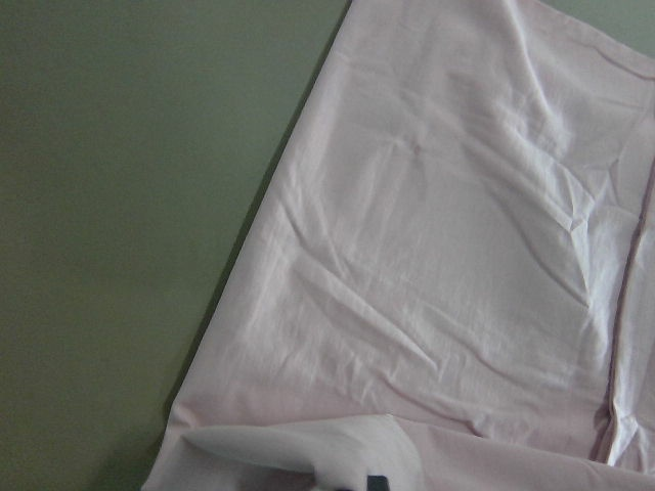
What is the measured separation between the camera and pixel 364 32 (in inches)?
10.53

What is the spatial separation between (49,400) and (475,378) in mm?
223

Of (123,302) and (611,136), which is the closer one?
(123,302)

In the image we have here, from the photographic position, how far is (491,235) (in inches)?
11.12

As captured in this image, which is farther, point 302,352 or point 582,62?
point 582,62

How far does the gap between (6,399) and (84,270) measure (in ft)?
0.225

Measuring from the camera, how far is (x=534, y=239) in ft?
0.950

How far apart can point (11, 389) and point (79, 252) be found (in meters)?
0.070

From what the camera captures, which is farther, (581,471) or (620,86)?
(620,86)

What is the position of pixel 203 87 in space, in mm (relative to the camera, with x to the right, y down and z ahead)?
(-65, -83, 247)

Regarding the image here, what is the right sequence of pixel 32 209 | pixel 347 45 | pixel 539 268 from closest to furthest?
pixel 32 209 → pixel 347 45 → pixel 539 268

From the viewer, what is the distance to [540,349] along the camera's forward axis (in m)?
0.288

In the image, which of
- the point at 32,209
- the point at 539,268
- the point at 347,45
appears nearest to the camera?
the point at 32,209

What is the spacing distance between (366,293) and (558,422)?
0.478 ft

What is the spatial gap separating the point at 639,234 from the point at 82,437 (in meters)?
0.345

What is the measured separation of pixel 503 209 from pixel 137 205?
20.5 centimetres

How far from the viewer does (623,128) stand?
309mm

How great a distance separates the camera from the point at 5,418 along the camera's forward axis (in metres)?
0.220

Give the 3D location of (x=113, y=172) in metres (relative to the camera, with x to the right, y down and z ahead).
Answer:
(-0.106, -0.038, 0.235)

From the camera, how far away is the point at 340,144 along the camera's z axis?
0.263 m

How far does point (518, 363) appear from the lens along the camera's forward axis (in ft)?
0.930

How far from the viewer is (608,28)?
0.308 metres

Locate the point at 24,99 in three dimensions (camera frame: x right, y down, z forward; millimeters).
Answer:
(-145, -71, 227)
